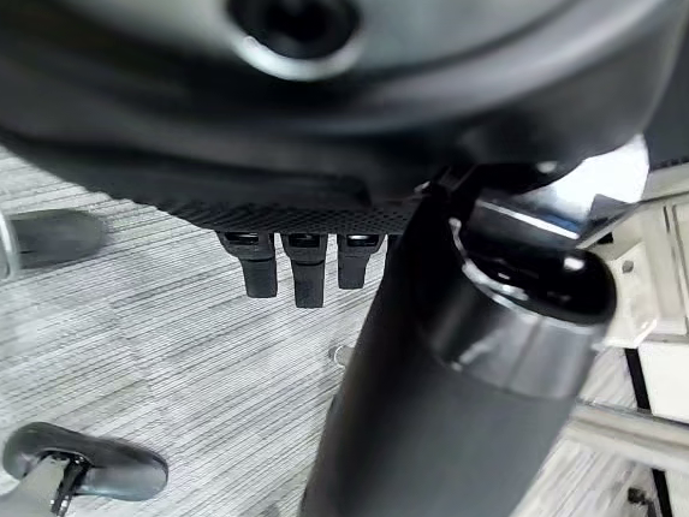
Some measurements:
Prompt: Which has the lower depth value, the spot at (467, 464) or the spot at (99, 204)?
Response: the spot at (467, 464)

Prompt: i need the depth for the spot at (449, 200)
Response: 6.6 centimeters

Prompt: Depth to the spot at (306, 281), please.
Response: 18.0 centimeters

Prompt: How much more distant than the spot at (518, 438) is the spot at (322, 326)?
Response: 61.2 centimeters

